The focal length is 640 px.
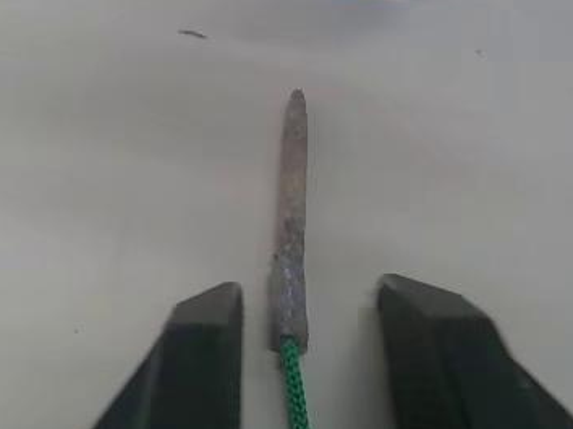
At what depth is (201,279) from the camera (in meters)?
0.105

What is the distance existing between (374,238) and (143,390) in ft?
0.173

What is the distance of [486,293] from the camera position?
10.6 cm

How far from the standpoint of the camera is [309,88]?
5.12 inches

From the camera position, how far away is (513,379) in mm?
72

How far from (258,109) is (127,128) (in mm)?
26

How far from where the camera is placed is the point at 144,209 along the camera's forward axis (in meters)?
0.112

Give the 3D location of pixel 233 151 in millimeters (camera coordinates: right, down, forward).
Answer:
(-10, -12, 120)

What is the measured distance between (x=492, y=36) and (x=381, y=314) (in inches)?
2.92

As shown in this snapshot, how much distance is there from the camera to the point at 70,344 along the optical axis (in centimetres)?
9.8

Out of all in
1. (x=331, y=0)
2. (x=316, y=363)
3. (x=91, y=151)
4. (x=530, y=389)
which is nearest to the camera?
(x=530, y=389)

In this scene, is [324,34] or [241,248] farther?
[324,34]

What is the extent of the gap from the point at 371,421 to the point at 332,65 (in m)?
0.074

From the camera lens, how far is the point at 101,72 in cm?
13.0

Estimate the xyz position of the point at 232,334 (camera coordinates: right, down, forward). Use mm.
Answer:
(-7, 15, 82)

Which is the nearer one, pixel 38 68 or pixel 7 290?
pixel 7 290

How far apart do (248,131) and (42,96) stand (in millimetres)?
42

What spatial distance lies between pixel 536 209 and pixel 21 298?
91mm

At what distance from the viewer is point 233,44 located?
0.448 feet

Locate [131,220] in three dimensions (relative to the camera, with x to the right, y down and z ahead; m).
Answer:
(-0.027, 0.001, 0.111)

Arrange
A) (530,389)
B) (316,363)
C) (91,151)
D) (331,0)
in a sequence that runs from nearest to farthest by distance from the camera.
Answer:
(530,389)
(316,363)
(91,151)
(331,0)

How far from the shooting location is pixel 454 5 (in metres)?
0.148
